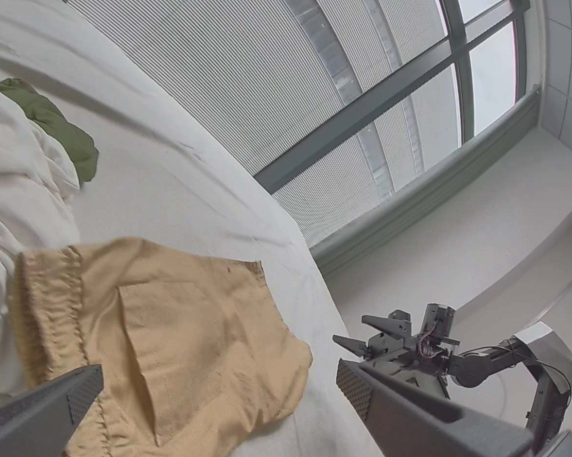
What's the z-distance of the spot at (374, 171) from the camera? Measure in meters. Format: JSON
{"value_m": 1.74}
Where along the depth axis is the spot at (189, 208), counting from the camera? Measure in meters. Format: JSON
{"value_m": 0.43}
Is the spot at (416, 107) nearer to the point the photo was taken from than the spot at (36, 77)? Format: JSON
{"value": false}
